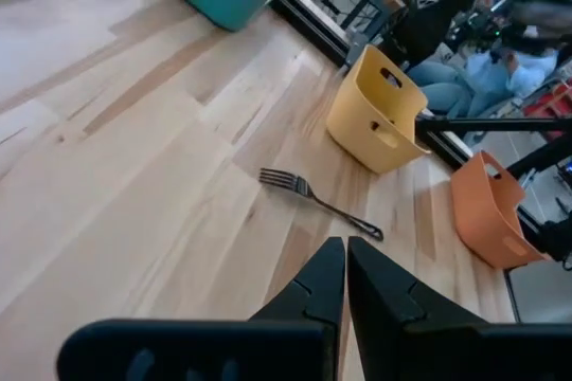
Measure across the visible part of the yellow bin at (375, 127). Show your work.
Real size ~ 14.1 cm
Edges: (342, 82), (424, 153)
Apparent size = sqrt((424 - 342)**2 + (153 - 82)**2) = 108 px
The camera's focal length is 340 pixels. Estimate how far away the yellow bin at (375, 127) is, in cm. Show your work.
Depth = focal length * real size / apparent size = 340 * 14.1 / 108 = 44.4 cm
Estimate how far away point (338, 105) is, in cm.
45.5
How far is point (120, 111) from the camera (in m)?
0.287
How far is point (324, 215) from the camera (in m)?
0.380
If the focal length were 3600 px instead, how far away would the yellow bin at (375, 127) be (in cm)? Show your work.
Depth = focal length * real size / apparent size = 3600 * 14.1 / 108 = 470.0 cm
